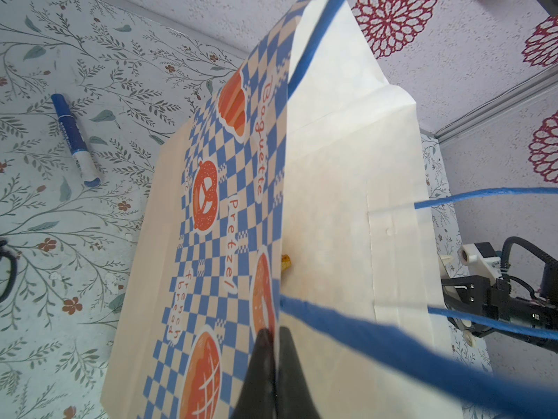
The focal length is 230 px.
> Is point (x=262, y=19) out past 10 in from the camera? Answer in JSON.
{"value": true}
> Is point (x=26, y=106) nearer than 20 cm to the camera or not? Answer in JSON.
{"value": false}
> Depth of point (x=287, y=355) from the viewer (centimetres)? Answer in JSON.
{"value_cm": 7.5}
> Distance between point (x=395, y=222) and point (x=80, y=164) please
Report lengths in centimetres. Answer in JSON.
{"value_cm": 39.4}
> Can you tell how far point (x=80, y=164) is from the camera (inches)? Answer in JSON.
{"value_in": 11.9}
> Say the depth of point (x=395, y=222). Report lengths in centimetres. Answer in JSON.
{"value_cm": 25.2}
